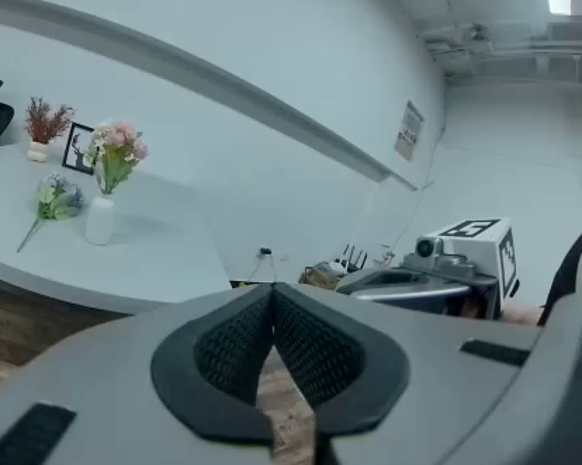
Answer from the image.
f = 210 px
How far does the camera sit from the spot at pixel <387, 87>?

Around 148 centimetres

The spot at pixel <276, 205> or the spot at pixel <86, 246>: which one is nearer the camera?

The spot at pixel <86, 246>

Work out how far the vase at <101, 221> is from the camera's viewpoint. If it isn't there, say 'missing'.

Around 37 centimetres

